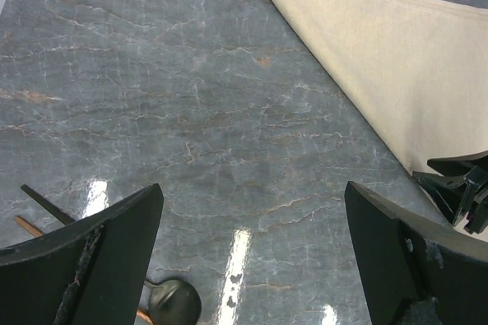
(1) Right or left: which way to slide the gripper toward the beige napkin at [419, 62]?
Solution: right
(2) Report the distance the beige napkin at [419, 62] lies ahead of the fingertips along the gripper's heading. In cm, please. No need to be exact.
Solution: 33 centimetres
